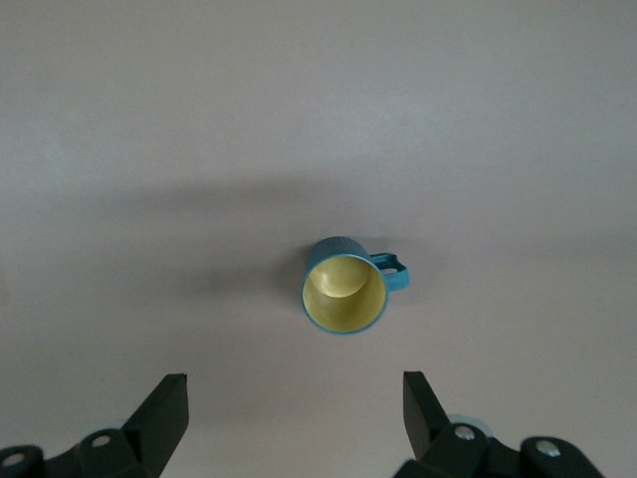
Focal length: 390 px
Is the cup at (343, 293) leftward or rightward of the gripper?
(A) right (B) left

A

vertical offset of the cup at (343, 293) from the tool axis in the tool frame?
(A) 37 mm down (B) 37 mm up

A

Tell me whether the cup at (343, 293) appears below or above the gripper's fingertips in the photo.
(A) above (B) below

A

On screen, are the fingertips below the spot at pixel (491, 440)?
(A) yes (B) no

B

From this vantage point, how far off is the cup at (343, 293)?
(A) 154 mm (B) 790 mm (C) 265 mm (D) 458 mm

D

